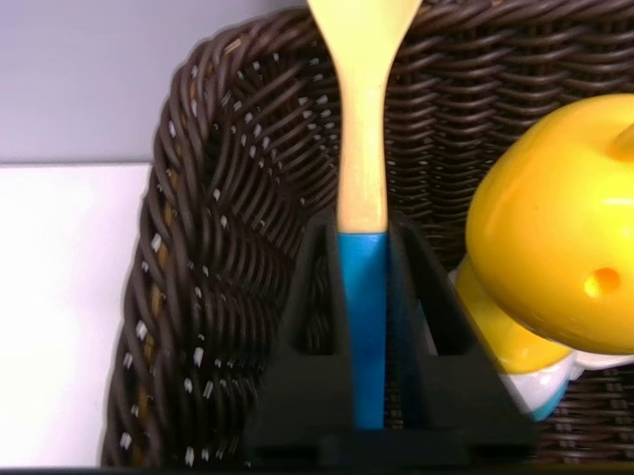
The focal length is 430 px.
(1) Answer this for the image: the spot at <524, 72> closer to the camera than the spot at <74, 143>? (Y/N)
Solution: Y
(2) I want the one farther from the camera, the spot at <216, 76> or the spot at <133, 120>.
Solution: the spot at <133, 120>
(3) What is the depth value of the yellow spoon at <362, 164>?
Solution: 11.5 centimetres
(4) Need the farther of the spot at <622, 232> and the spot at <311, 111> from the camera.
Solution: the spot at <311, 111>
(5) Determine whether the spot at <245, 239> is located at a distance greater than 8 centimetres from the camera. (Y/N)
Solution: Y
